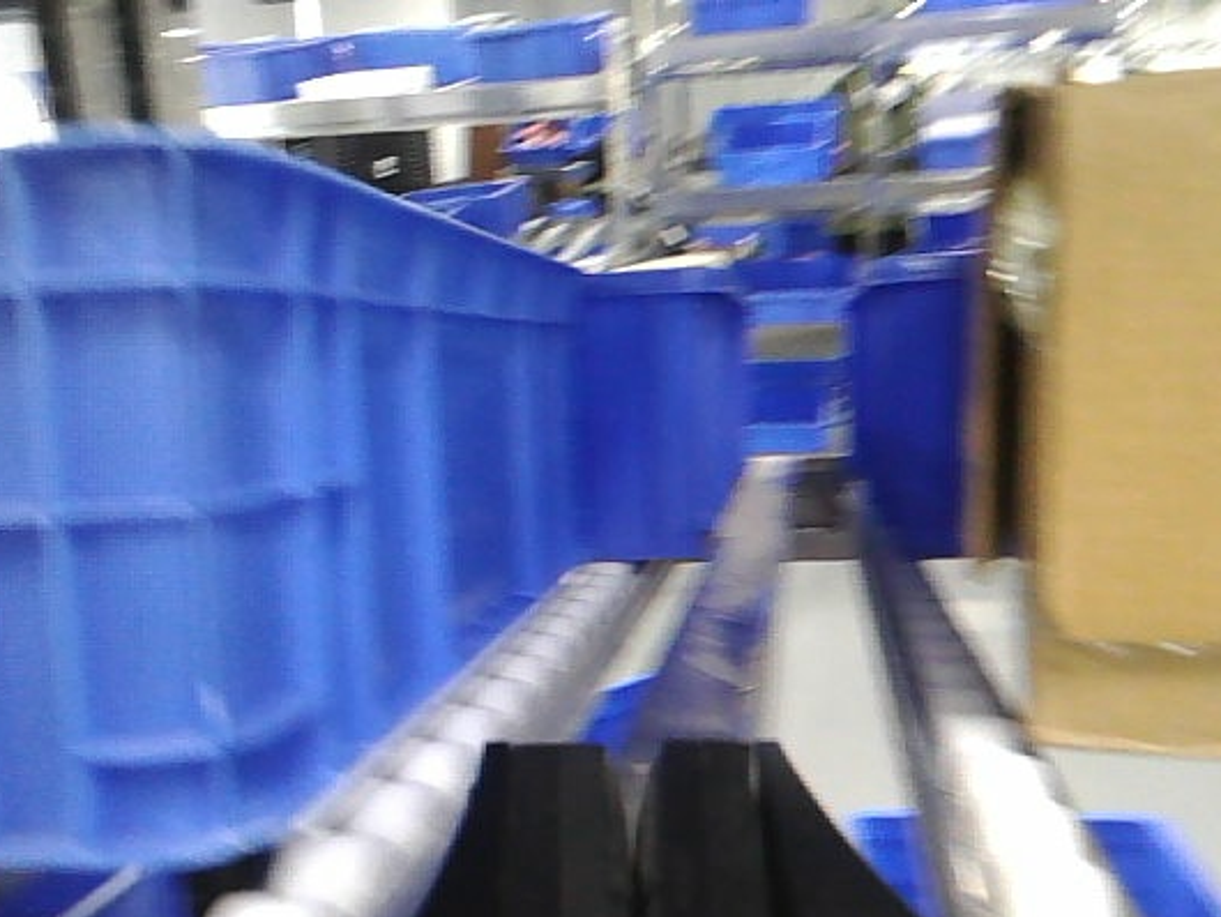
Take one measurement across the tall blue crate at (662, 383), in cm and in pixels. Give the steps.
Actual size ≈ 16.8 cm
Endpoints: (662, 270), (662, 556)
Size in pixels = 556 - 270 = 286 px
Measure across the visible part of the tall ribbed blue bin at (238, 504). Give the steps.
Actual size ≈ 15.6 cm
Endpoints: (238, 146), (238, 851)
Size in pixels = 851 - 146 = 705 px
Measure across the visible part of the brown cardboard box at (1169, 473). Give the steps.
Actual size ≈ 18.5 cm
Endpoints: (1169, 74), (1169, 747)
Size in pixels = 747 - 74 = 673 px
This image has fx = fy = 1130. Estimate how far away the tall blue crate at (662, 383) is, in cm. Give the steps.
Depth = focal length × actual size / size in pixels = 1130 × 16.8 / 286 = 66.4 cm
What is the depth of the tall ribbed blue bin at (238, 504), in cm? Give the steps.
Depth = focal length × actual size / size in pixels = 1130 × 15.6 / 705 = 25.0 cm
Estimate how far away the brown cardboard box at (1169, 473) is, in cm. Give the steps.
Depth = focal length × actual size / size in pixels = 1130 × 18.5 / 673 = 31.1 cm
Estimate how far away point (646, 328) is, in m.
0.640
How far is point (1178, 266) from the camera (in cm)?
30.1
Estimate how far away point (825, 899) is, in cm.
8.8
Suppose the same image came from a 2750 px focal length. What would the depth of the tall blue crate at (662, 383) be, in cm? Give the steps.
Depth = focal length × actual size / size in pixels = 2750 × 16.8 / 286 = 161.5 cm
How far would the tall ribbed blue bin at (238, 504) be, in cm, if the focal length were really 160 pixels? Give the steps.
Depth = focal length × actual size / size in pixels = 160 × 15.6 / 705 = 3.5 cm
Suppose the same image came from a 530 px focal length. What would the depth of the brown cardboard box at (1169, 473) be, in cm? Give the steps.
Depth = focal length × actual size / size in pixels = 530 × 18.5 / 673 = 14.6 cm
